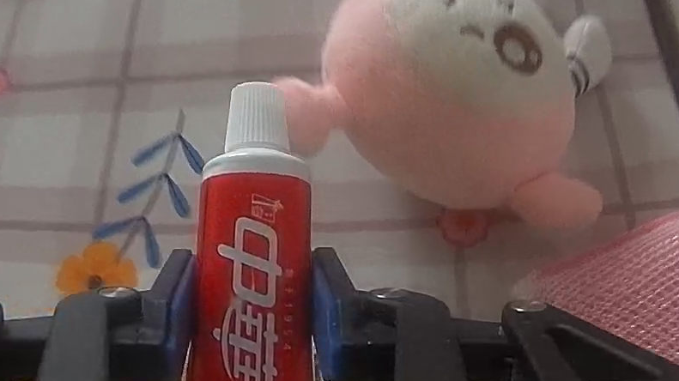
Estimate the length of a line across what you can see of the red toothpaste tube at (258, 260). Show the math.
True size ≈ 2.2 cm
Endpoints: (197, 260), (311, 260)
Size in pixels = 311 − 197 = 114 px
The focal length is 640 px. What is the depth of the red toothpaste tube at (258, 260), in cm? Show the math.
Depth = focal length × true size / size in pixels = 640 × 2.2 / 114 = 12.4 cm
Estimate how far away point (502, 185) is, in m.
0.19
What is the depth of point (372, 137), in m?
0.19
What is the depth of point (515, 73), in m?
0.17
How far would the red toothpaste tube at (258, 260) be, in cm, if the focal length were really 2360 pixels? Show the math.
Depth = focal length × true size / size in pixels = 2360 × 2.2 / 114 = 45.5 cm
